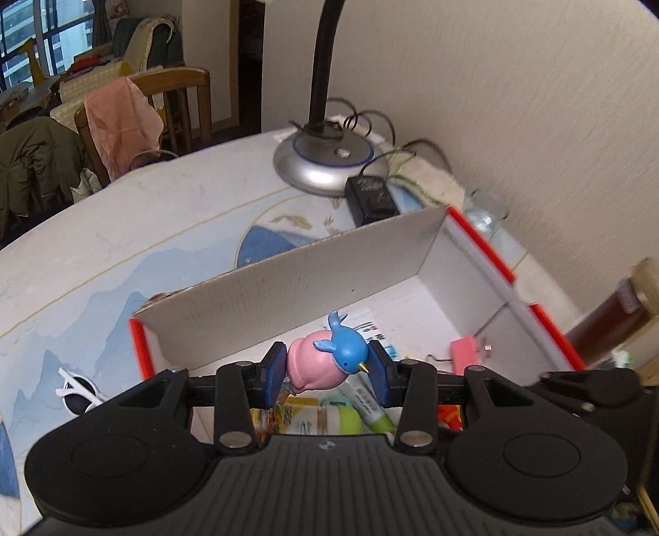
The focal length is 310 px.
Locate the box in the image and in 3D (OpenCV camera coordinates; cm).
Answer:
(288, 280), at (-2.9, 0.4, 23.6)

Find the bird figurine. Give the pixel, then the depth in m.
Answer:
[329, 356], 0.132 m

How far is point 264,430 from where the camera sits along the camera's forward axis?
0.562ft

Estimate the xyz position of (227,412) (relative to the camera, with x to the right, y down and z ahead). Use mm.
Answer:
(-25, 35, 71)

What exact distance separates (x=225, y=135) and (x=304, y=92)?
4.523 ft

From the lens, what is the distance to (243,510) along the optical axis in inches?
1.55

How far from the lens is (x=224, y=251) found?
35.1 centimetres

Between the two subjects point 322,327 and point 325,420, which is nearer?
point 325,420

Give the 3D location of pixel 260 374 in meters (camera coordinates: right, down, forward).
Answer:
(-0.024, 0.036, 0.107)

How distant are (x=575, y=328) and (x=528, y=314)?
0.13 metres

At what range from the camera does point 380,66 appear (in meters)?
0.54

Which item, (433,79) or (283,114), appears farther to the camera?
(283,114)

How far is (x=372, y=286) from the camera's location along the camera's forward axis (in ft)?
1.04

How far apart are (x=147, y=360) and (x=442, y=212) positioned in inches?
10.76

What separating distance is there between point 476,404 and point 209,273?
313 mm

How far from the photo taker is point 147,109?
0.77 meters

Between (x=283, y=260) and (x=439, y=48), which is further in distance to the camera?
(x=439, y=48)

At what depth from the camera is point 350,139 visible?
0.47 m

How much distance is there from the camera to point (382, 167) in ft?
1.49
